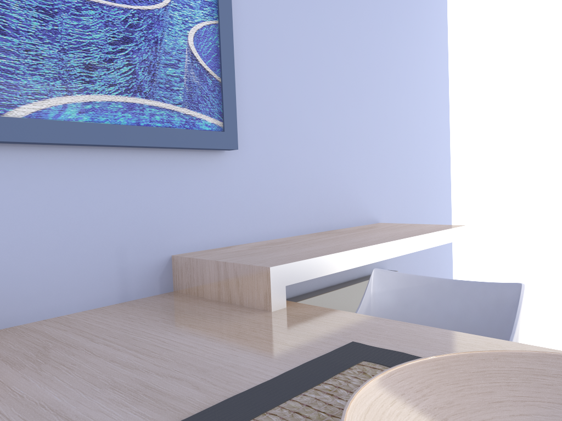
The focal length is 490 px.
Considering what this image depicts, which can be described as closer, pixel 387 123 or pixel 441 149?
pixel 387 123

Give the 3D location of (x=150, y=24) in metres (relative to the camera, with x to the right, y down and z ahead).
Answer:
(-0.40, -0.57, 1.48)

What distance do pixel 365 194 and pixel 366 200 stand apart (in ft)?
0.12

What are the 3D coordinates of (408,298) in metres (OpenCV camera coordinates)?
(0.38, 0.26, 1.46)

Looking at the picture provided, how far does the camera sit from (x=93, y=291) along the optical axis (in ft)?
4.69

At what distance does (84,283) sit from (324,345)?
0.77m

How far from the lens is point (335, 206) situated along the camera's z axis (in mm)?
2285

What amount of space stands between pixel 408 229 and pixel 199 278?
1.05 metres

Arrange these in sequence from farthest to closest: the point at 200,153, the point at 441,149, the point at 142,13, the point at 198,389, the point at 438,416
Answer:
the point at 441,149 → the point at 200,153 → the point at 142,13 → the point at 198,389 → the point at 438,416

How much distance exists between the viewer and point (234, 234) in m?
1.83

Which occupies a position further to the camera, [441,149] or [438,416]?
[441,149]

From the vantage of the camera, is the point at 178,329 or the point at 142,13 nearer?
the point at 178,329

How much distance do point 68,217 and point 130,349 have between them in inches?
20.0

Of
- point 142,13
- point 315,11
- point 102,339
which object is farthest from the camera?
point 315,11

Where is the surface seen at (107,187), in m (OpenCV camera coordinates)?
(-0.52, -0.07, 1.46)

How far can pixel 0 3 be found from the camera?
1.18 meters

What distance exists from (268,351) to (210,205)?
0.83 metres

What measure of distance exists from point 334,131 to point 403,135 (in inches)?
25.5

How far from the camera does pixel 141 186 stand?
1.54 meters

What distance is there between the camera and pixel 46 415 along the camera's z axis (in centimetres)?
75

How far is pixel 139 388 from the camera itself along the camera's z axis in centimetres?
84

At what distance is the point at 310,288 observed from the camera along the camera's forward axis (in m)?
2.15

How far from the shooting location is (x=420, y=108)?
2.89 metres
